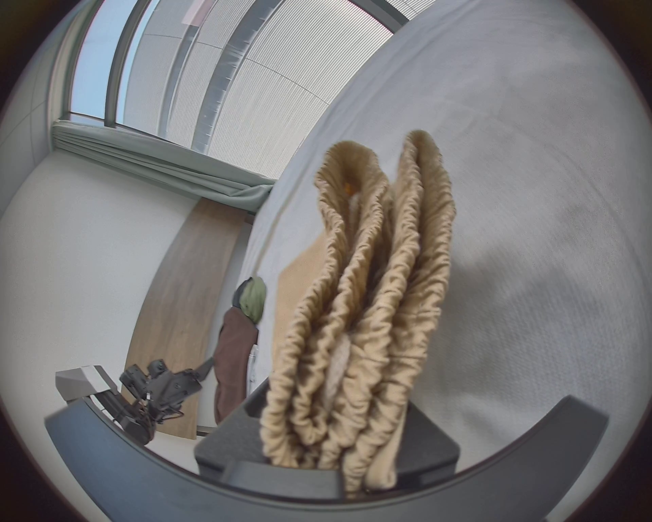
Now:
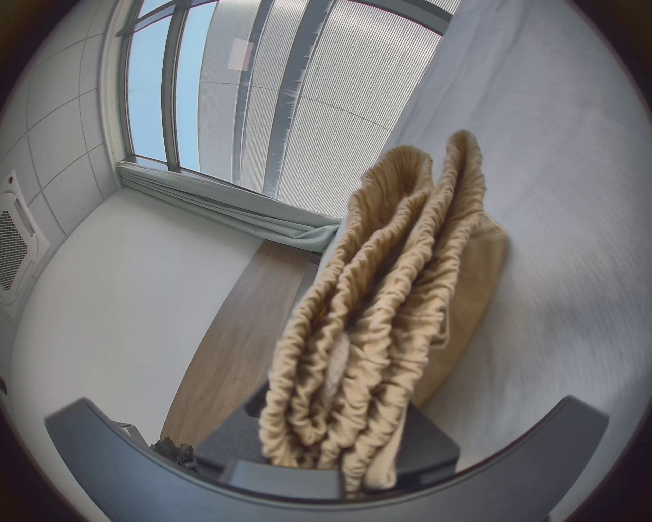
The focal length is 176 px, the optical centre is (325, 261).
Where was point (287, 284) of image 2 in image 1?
[224, 240]
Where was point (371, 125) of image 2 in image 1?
[313, 98]
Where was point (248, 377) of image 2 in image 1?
[195, 328]
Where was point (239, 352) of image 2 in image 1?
[183, 306]
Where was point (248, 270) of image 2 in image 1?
[184, 228]
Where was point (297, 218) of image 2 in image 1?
[234, 176]
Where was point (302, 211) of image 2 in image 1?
[239, 170]
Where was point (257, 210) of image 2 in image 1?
[194, 168]
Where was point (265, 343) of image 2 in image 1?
[207, 294]
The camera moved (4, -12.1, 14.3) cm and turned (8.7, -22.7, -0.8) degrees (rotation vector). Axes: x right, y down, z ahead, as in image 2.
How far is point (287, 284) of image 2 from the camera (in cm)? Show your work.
In image 1: (224, 240)
Lens distortion: too large to triangulate
Depth by eye ≈ 114.6 cm
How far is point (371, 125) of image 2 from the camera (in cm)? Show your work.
In image 1: (313, 98)
Lens distortion: too large to triangulate
Depth by eye ≈ 74.9 cm
